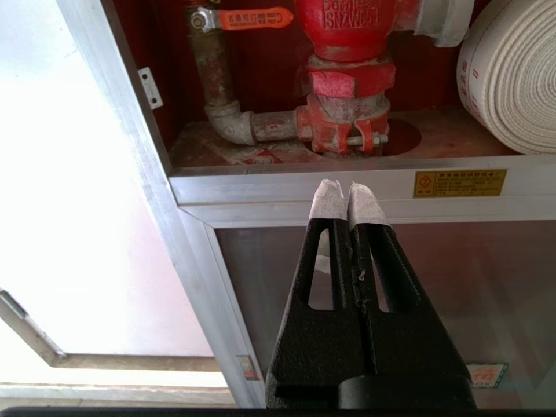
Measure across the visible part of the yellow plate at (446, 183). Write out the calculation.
Physical size: about 9.2 cm
Endpoints: (414, 184), (503, 182)
Size in pixels = sqrt((503 - 414)^2 + (184 - 182)^2) = 89 px
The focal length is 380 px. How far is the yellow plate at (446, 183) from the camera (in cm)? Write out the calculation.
Distance from the camera = focal length * physical size / size in pixels = 380 * 9.2 / 89 = 39.3 cm
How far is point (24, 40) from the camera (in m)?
0.541
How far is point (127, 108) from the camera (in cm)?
36.2
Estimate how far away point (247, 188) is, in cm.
41.6
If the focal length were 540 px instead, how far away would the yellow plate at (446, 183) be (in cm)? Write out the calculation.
Distance from the camera = focal length * physical size / size in pixels = 540 * 9.2 / 89 = 55.8 cm
